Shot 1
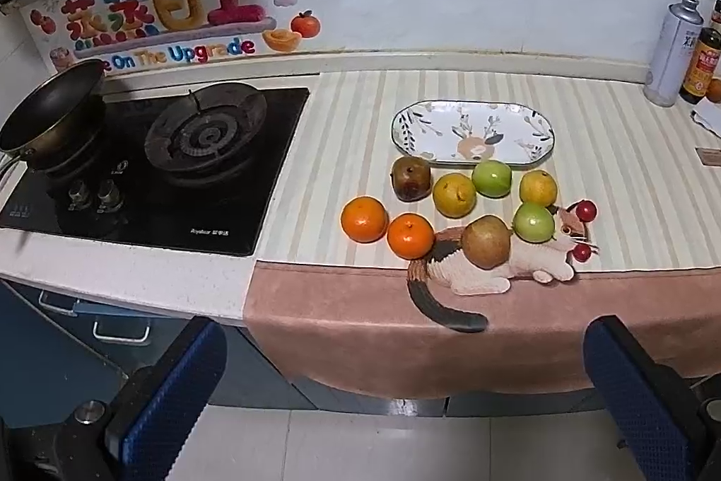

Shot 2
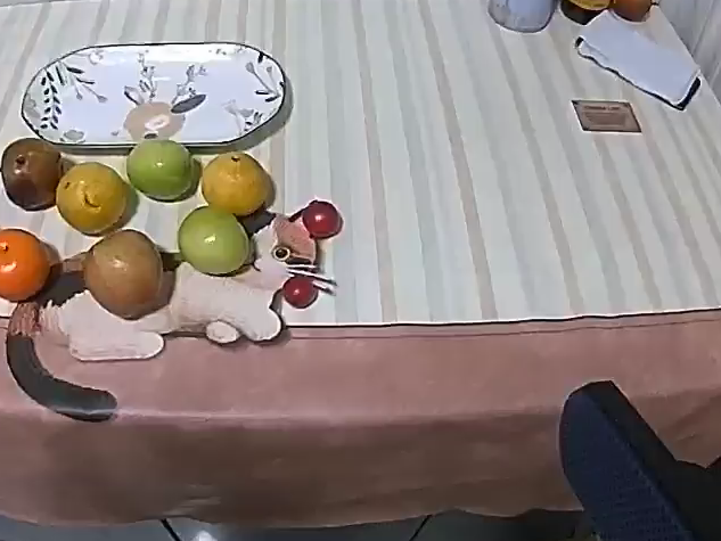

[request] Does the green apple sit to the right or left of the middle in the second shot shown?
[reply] left
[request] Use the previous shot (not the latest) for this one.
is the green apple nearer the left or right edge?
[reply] right
